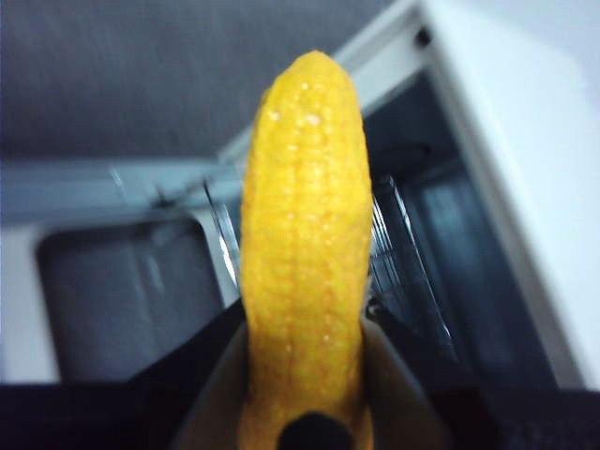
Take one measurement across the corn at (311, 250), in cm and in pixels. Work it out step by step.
Actual span ≈ 3.2 cm
Endpoints: (240, 250), (369, 250)
Apparent span = 369 − 240 = 129 px
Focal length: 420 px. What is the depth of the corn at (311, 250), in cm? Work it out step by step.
Distance from the camera = focal length × actual span / apparent span = 420 × 3.2 / 129 = 10.4 cm
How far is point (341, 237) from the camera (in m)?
0.10
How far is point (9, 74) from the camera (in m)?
0.24
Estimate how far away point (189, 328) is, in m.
0.27
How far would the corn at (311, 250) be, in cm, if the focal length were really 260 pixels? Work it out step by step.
Distance from the camera = focal length × actual span / apparent span = 260 × 3.2 / 129 = 6.4 cm
